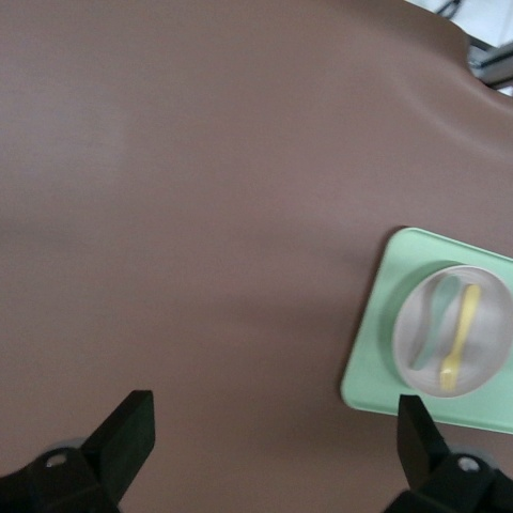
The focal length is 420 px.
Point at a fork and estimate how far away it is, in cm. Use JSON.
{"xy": [471, 293], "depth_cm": 58.7}
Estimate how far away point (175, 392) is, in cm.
52.1
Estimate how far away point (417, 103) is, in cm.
53.6
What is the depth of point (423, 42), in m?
0.522
